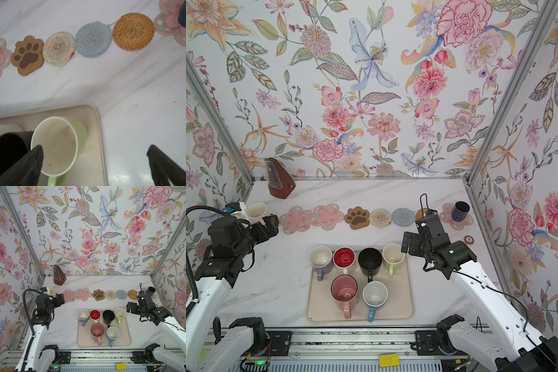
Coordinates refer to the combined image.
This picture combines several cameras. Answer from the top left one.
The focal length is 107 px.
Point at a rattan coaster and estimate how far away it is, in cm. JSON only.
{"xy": [133, 31], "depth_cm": 28.8}
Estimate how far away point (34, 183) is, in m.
0.083
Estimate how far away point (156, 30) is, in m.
0.279
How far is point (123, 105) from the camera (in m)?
0.262
